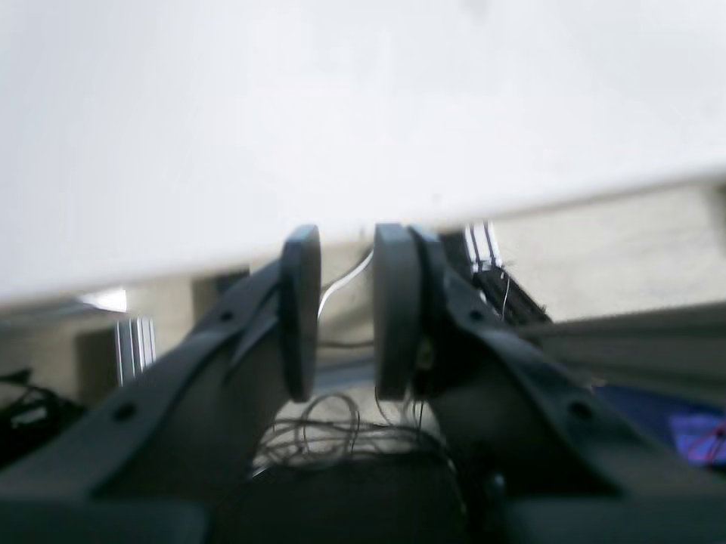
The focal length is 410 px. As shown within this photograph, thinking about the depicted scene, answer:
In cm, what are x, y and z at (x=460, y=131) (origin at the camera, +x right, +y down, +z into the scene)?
(4.3, -6.3, 18.6)

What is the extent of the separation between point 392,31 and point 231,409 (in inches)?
7.55

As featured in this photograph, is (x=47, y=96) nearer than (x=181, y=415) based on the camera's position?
No

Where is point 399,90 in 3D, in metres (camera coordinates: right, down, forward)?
(0.017, -0.085, 0.193)

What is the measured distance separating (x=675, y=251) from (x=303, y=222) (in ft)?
2.903

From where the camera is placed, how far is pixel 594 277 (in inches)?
31.97

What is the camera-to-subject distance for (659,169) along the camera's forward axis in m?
0.172

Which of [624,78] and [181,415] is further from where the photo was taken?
[624,78]

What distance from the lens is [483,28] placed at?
0.193 metres

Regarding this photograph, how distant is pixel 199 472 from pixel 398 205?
5.43 inches

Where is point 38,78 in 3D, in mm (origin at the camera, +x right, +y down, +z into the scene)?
(-179, -106, 222)

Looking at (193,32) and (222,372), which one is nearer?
(222,372)

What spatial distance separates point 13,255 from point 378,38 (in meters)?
0.211

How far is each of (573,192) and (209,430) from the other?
0.552 ft

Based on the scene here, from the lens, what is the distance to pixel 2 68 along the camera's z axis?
22.7 centimetres

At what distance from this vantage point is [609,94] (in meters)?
0.180

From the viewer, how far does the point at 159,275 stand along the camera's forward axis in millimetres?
193

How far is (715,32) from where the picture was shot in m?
0.181

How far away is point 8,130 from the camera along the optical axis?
0.715ft

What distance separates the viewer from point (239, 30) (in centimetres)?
21.1

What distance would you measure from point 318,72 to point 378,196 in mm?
71
